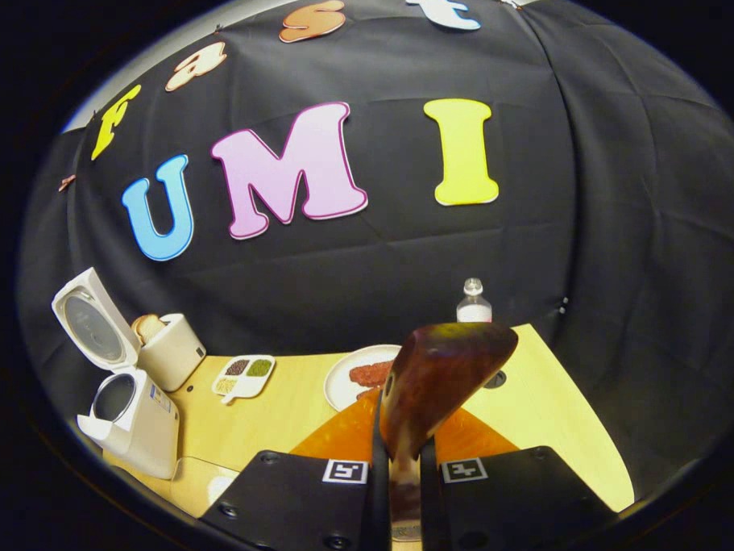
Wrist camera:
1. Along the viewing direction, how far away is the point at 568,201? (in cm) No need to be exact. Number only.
54
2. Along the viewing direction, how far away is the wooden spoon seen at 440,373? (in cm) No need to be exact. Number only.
6
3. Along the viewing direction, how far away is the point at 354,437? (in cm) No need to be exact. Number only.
9
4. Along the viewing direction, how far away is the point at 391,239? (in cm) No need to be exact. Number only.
60
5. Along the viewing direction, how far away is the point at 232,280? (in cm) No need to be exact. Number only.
66
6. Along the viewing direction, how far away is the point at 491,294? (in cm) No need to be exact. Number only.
65
